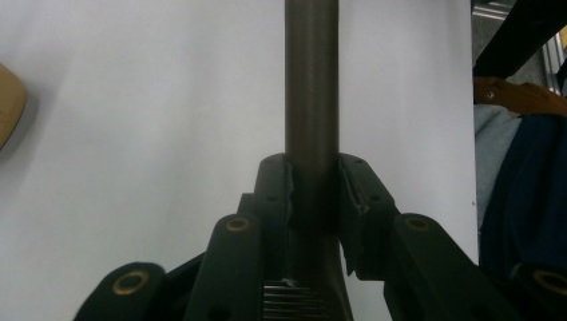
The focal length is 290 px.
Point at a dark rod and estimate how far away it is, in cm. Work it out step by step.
Pixel: (312, 15)
Endpoints: (285, 115), (337, 115)
Apparent span = 337 − 285 = 52 px
Actual span ≈ 1.5 cm
Distance = focal length × actual span / apparent span = 290 × 1.5 / 52 = 8.4 cm
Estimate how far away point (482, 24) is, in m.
0.994
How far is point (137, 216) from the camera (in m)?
0.172
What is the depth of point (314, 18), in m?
0.081
